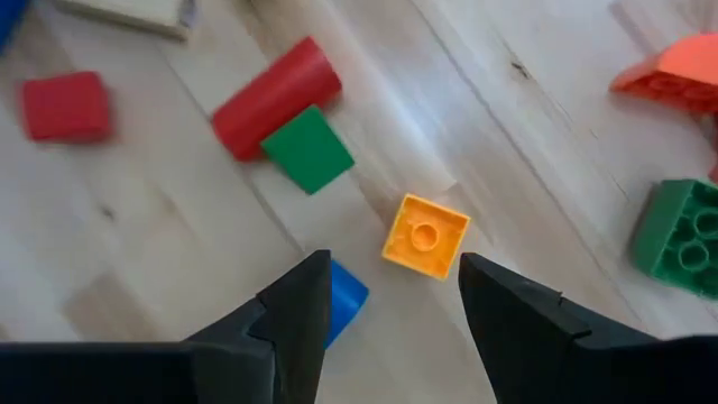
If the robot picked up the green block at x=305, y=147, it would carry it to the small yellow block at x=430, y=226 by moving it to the right in the frame.
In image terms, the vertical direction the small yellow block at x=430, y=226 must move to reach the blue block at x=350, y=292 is down.
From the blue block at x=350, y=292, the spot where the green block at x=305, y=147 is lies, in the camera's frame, 0.02 metres to the left, 0.07 metres up and 0.00 metres back.
